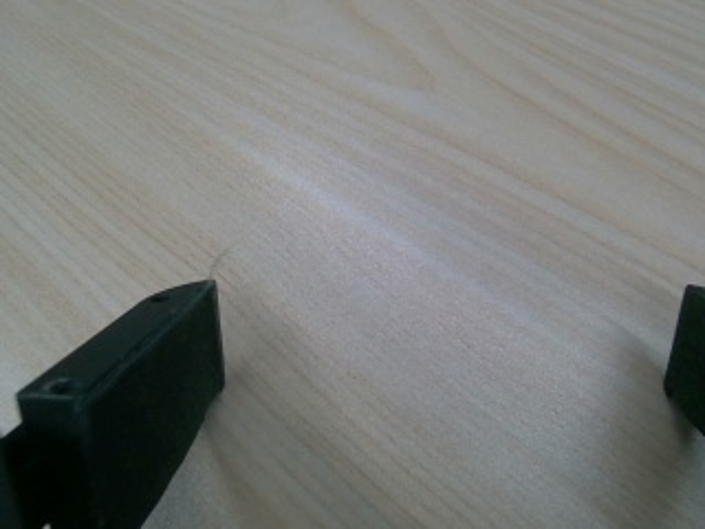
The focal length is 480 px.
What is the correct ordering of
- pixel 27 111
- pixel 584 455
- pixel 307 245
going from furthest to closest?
pixel 27 111 → pixel 307 245 → pixel 584 455

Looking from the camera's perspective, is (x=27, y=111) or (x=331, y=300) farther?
(x=27, y=111)

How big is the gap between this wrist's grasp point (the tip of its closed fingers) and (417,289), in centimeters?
0.5

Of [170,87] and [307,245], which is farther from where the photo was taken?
[170,87]

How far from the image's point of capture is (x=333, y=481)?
91 millimetres

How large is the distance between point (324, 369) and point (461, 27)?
11.4cm

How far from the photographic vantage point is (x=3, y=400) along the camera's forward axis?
105 mm

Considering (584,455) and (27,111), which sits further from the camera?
(27,111)

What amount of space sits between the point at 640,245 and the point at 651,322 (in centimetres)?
2.0

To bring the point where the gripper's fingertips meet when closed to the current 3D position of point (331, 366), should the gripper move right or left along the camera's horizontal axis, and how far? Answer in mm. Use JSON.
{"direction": "left", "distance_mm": 23}

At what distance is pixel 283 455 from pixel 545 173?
9.1 centimetres

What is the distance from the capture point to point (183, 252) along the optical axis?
11.8cm

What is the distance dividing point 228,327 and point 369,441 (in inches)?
1.56

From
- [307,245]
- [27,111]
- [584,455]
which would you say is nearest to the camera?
[584,455]

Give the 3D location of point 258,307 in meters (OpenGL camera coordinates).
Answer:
(-0.021, -0.010, -0.110)

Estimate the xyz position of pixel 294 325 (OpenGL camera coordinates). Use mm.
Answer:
(-13, -13, -107)

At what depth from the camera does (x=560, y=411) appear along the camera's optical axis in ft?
0.305

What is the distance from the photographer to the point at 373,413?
9.7 centimetres

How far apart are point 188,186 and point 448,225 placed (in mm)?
67

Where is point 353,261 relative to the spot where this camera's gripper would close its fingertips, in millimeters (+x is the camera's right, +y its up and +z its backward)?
(-19, 7, -2)

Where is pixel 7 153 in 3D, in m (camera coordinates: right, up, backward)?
(-0.092, 0.030, -0.137)

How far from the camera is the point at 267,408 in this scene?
9.9 centimetres

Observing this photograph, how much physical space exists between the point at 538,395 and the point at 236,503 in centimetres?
6.2

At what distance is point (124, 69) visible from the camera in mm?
149

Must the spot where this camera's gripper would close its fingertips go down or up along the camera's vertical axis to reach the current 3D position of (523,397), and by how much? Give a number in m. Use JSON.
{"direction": "down", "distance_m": 0.021}

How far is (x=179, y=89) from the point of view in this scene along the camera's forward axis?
0.470 ft

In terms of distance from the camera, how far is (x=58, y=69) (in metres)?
0.152
